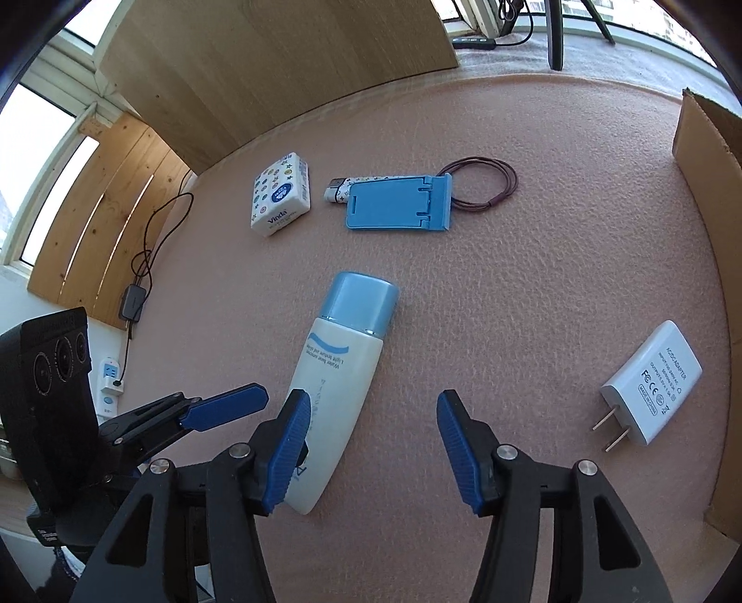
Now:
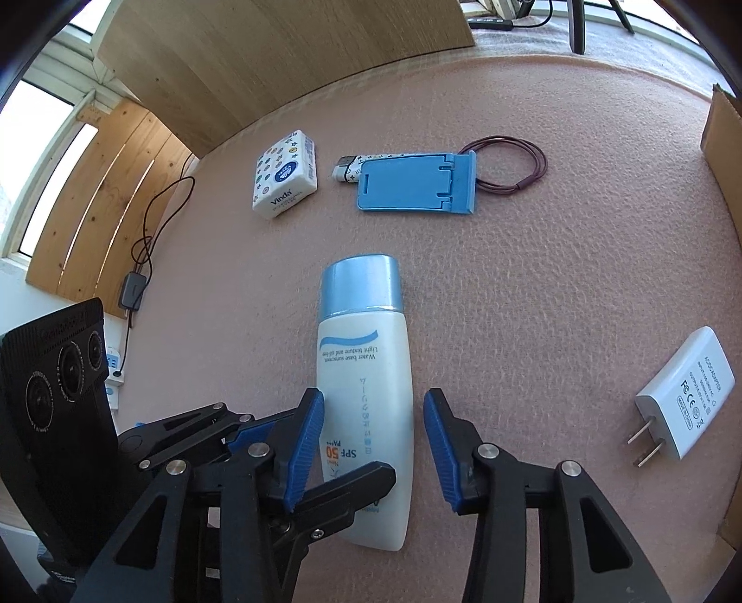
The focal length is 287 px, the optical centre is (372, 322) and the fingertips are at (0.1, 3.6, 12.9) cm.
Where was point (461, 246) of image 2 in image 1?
[438, 260]
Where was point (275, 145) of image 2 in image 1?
[271, 166]
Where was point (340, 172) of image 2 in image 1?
[331, 194]
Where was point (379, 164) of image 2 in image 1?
[366, 186]
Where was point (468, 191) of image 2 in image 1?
[444, 210]
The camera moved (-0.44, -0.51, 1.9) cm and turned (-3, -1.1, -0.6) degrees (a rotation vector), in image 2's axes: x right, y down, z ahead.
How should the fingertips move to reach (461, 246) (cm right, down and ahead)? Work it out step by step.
Same point in image 1: (438, 260)
Lens distortion: too large to triangulate
Depth ≈ 14.1 cm
Right of the camera ≈ 4.7 cm
Down from the camera ≈ -3.9 cm
Offset = (right, down, depth) − fingertips = (4.7, -3.9, 14.1) − (0.1, 3.6, 12.9) = (4.6, -7.5, 1.2) cm
Between the fingers? no
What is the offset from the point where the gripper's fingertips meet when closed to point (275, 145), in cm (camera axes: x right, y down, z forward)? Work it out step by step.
Same point in image 1: (271, 166)
Lens distortion: too large to triangulate
Depth ≈ 21.9 cm
Right of the camera ≈ -9.0 cm
Down from the camera ≈ -16.5 cm
Offset = (right, down, depth) − fingertips = (-9.0, -16.5, 21.9) − (0.1, 3.6, 12.9) = (-9.1, -20.1, 9.0) cm
Between the fingers? no
